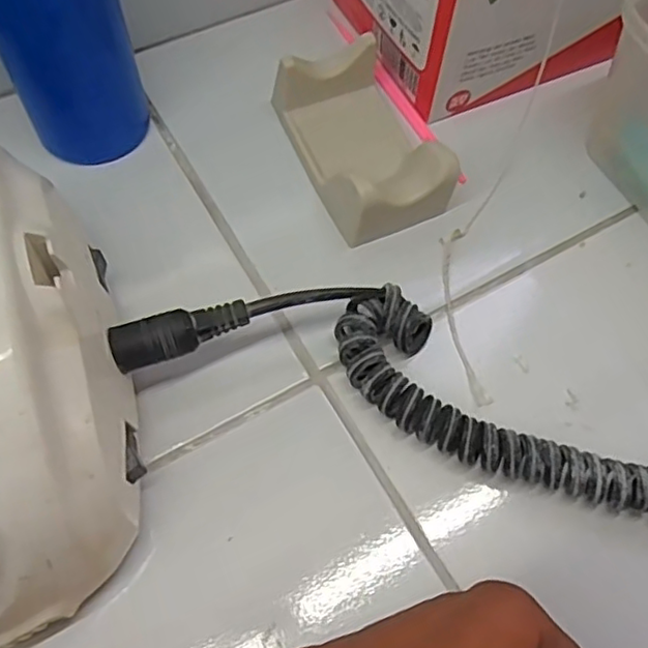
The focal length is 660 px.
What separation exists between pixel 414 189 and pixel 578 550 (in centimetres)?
14.4

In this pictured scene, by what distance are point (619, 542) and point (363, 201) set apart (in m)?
0.151

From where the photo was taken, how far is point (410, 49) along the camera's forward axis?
290mm

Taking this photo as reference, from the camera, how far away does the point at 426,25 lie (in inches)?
10.70

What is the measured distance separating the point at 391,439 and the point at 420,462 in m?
0.013

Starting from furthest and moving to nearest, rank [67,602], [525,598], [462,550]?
[462,550], [67,602], [525,598]

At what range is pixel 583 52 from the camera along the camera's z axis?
269mm

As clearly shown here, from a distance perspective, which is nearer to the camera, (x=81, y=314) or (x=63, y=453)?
(x=63, y=453)

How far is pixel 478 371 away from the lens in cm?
25.2

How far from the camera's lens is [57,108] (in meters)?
0.266

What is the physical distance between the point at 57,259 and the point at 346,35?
0.681ft

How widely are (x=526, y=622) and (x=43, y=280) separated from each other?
159 mm

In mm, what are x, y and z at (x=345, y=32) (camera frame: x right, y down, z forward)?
(11, -149, 335)

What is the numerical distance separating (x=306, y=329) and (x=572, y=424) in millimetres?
106

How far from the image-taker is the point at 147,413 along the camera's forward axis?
24.1 centimetres

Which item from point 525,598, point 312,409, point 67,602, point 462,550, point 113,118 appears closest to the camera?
point 525,598

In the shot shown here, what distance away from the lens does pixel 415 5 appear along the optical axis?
0.272 m

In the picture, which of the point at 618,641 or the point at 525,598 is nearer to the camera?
the point at 525,598

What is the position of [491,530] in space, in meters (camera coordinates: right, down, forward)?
(0.057, 0.071, 0.224)

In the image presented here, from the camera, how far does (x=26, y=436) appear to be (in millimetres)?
170

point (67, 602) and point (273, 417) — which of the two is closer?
point (67, 602)

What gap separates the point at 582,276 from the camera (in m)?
0.273

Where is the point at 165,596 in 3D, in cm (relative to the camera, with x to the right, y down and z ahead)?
(-5.3, 9.2, 22.1)
